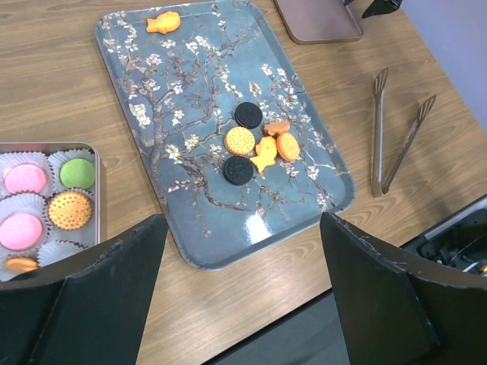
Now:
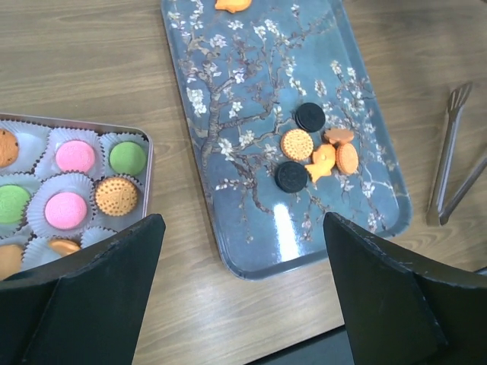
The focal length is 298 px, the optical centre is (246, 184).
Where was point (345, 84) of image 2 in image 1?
[277, 83]
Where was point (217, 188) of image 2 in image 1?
[169, 190]
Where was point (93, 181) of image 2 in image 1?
[45, 198]
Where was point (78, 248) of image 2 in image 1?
[35, 262]
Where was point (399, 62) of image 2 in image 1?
[324, 59]
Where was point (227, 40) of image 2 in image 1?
[162, 58]
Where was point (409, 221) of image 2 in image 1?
[354, 195]
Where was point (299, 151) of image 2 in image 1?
[242, 146]
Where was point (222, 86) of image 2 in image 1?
[163, 98]
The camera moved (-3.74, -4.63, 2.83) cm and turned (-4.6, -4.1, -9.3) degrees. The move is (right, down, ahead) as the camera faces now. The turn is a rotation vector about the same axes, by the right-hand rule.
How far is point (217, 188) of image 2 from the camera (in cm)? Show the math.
In image 1: (169, 190)
Lens distortion: small
With the camera's turn undone = (169, 190) rotated by (4.6, 4.1, 9.3) degrees = (193, 156)
Parallax in y = 156 - 188 = -32 px
Pixels from centre = 156 - 184 = -28 px
Depth = (focal length · move down - pixels from centre · move ahead) / parallax = (298 · (-4.63) - (-28) · 2.83) / (-32) = (-1379.74 - (-79.24)) / (-32) = -1300.5 / (-32) = 40.6 cm
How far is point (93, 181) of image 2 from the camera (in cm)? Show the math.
In image 1: (45, 198)
Lens distortion: small
With the camera's turn undone = (45, 198) rotated by (4.6, 4.1, 9.3) degrees = (76, 144)
Parallax in y = 144 - 181 = -37 px
Pixels from centre = 144 - 184 = -40 px
Depth = (focal length · move down - pixels from centre · move ahead) / parallax = (298 · (-4.63) - (-40) · 2.83) / (-37) = (-1379.74 - (-113.2)) / (-37) = -1266.54 / (-37) = 34.2 cm
